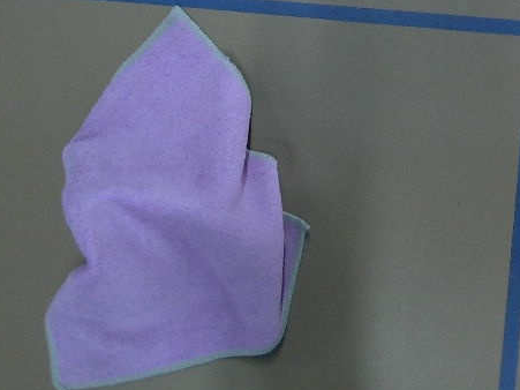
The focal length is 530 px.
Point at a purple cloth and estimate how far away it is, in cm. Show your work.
Location: (189, 244)
Opposite edges: (166, 371), (202, 32)
Apparent size = √((202 - 166)² + (371 - 32)²) = 341 px
Actual size ≈ 22.7 cm
Depth = focal length · actual size / apparent size = 530 · 22.7 / 341 = 35.3 cm
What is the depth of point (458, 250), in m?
0.34
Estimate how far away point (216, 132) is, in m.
0.34
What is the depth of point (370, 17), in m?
0.36
